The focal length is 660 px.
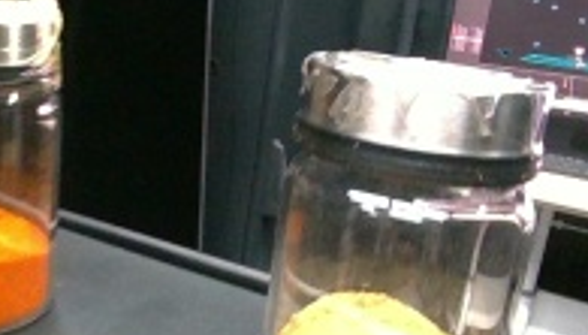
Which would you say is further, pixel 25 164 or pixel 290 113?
pixel 290 113

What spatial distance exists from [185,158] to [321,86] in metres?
1.221

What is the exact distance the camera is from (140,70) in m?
1.329

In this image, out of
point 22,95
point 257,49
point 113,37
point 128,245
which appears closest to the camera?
point 22,95

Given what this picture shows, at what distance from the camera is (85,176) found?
141.1 cm

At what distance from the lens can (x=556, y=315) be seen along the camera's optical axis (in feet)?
4.650

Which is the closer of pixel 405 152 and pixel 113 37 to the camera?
pixel 405 152

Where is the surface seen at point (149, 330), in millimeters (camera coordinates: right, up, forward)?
(-52, -58, 231)

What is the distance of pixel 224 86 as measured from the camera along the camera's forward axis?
5.892ft

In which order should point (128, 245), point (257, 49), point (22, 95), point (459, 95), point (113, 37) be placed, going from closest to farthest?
point (459, 95) < point (22, 95) < point (128, 245) < point (113, 37) < point (257, 49)

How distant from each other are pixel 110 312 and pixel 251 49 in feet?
5.117

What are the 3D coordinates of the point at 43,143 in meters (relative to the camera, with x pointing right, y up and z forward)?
(-0.083, 0.008, 0.210)

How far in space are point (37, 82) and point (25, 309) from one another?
77 mm

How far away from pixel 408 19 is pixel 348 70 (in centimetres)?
220.6

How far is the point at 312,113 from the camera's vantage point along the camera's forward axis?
0.143 m

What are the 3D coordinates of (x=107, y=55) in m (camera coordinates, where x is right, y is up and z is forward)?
(-0.397, 0.237, 1.348)

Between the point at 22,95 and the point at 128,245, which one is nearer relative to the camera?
the point at 22,95

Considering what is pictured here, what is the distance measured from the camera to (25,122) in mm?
201

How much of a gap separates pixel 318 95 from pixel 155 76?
1.226 meters

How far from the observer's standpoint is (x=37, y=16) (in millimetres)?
202

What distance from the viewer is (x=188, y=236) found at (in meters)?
1.386

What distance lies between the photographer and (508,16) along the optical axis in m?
1.930

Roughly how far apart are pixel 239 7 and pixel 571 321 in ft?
3.515
